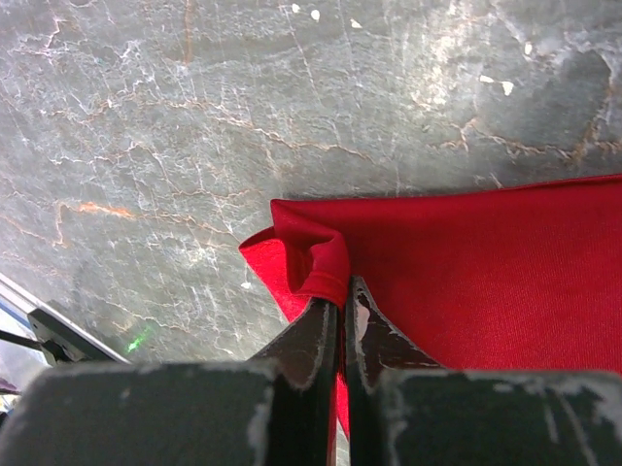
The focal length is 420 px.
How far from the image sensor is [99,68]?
195mm

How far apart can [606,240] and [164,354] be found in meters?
0.290

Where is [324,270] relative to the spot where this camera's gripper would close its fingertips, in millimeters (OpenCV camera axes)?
(-7, -7, -13)

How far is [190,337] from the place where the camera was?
27.7 centimetres

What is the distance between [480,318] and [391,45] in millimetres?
94

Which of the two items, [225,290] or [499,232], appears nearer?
[499,232]

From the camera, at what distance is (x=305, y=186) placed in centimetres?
16.2

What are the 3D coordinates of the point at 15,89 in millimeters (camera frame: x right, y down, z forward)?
(-161, -79, 243)

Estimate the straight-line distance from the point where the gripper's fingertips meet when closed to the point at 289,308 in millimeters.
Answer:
55

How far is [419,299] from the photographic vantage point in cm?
15.3

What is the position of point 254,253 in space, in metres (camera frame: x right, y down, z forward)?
(-0.024, 0.009, 0.186)

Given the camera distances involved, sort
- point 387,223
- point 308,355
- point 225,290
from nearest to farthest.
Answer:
point 308,355, point 387,223, point 225,290

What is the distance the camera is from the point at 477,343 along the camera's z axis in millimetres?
147

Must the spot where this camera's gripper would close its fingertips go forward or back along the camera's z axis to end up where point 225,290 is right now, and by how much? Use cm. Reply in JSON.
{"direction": "forward", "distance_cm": 7.9}

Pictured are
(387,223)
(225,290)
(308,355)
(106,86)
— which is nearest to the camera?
(308,355)

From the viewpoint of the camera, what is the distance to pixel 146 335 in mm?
313

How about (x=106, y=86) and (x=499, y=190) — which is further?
(x=106, y=86)

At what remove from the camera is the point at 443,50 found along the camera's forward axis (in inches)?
4.39

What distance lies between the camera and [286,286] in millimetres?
184

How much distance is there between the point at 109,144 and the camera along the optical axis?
220 mm

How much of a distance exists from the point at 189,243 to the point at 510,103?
0.169 meters

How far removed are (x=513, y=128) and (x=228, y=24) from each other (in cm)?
10.0

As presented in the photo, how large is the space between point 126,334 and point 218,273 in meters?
0.152

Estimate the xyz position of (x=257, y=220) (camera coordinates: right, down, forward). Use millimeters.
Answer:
(-23, -5, 187)

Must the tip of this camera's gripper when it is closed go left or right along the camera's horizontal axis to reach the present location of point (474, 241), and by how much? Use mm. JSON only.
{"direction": "right", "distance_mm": 41}

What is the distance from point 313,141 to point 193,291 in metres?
0.135

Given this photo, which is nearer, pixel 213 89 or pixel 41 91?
pixel 213 89
